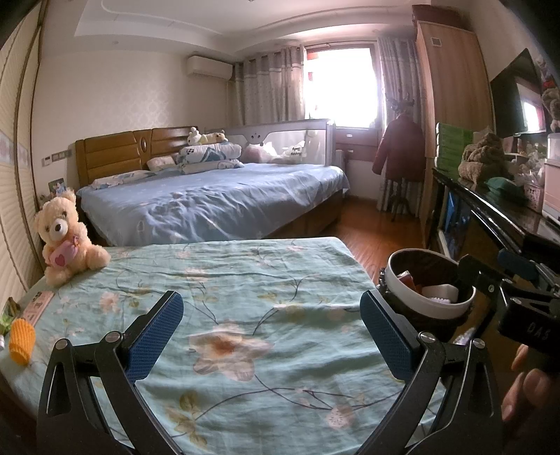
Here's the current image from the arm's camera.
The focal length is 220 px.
What's the distance to point [303, 385] from the camera position?
roughly 0.19 m
Could you estimate how far point [211, 72] is from the camera?
roughly 2.60 m
Could you tell me how far apart point [211, 72] and point [164, 93] really are?
roughly 0.84 m
Estimate the distance from the camera to point [149, 150].
roughly 2.27 m
Depth of point [164, 93] from the viewer?
roughly 2.27 m
Tell me how far it is between point [149, 150] and point [221, 177].
roughly 1.61 m
How far is point [221, 177] from me, looking through this camera?
roughly 1.38 m
How far is point [171, 68] away from point [303, 385]?
roughly 3.48 m
